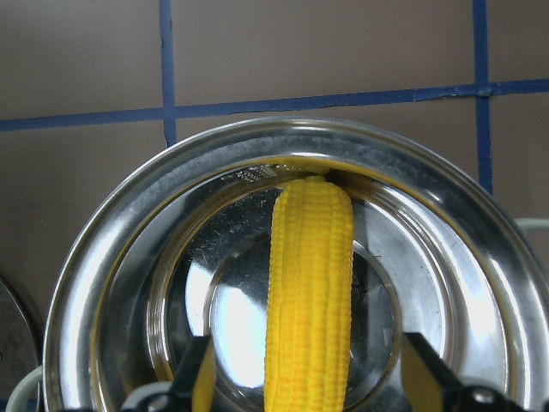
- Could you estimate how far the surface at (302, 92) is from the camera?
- ~12.2in
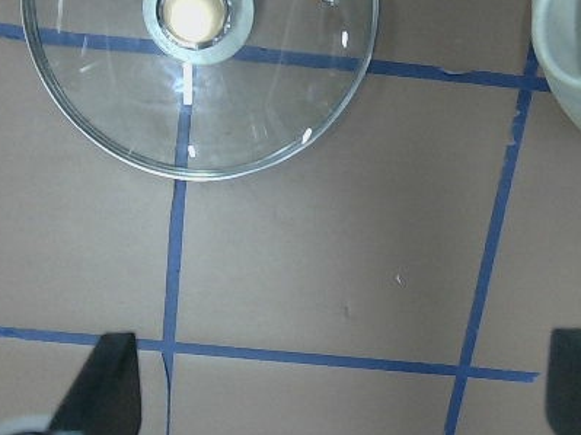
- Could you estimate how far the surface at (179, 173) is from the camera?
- ~19.1in
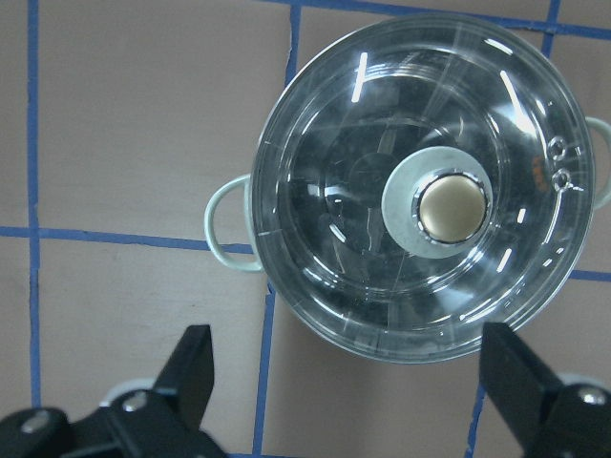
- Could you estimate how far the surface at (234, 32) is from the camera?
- ~16.2in
